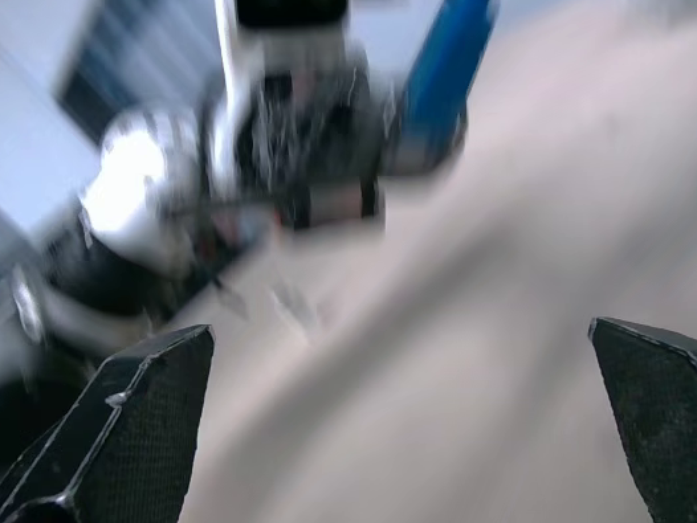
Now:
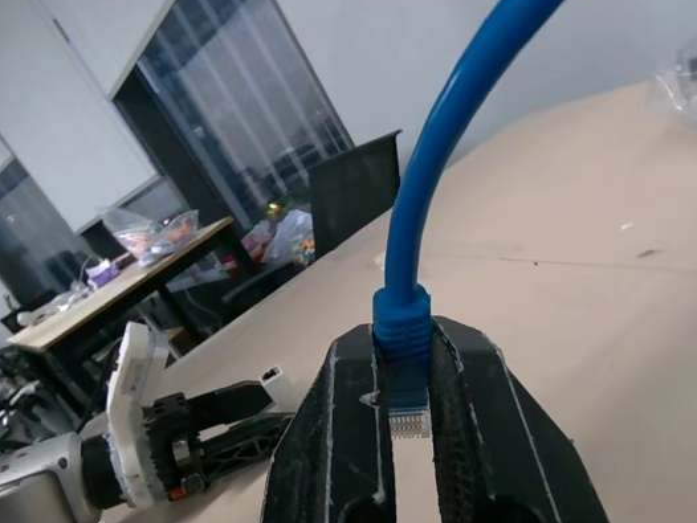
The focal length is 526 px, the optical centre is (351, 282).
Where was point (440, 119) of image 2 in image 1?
moved
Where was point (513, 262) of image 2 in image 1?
[489, 160]
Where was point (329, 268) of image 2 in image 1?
hidden
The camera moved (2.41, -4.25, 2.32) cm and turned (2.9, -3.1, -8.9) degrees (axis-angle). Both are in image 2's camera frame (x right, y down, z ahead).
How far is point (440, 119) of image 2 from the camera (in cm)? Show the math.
Match in image 1: it moved, so can't triangulate
Depth ≈ 6.8 cm
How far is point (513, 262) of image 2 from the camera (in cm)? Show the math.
Match in image 1: (489, 160)
Lens distortion: small
With the camera's turn undone = (489, 160) rotated by (-2.9, 3.1, 8.9) degrees = (534, 211)
Shift in y = 211 − 262 = -51 px
Pixels from centre = 211 − 282 = -71 px
Depth = (focal length × move down − pixels from centre × move ahead) / shift = (526 × (-4.25) − (-71) × 2.32) / (-51) = (-2235.5 − (-164.72)) / (-51) = -2070.78 / (-51) = 40.6 cm
